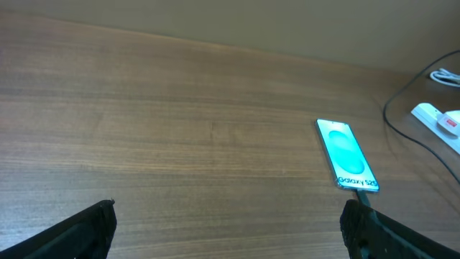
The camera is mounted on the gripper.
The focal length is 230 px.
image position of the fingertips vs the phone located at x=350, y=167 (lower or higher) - lower
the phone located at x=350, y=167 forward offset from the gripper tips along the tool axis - 23.4 cm
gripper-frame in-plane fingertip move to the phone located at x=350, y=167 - right: 19.0 cm, down: 14.3 cm
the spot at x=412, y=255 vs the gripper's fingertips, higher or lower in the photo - lower
